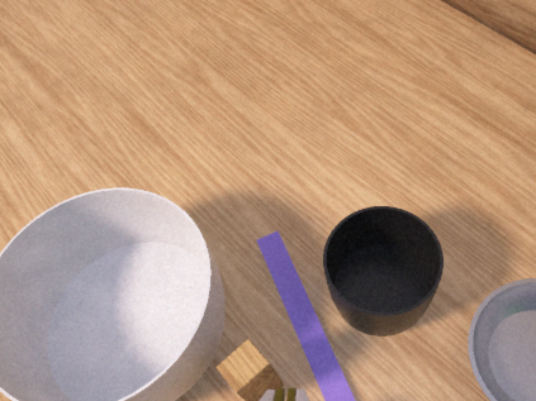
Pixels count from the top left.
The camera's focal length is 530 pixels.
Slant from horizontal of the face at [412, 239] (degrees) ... 87
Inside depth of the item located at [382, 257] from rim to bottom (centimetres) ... 6.4
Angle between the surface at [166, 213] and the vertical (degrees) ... 2
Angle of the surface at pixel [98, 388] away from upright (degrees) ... 90
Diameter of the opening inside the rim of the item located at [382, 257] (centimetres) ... 9.1
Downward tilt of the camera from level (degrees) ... 58
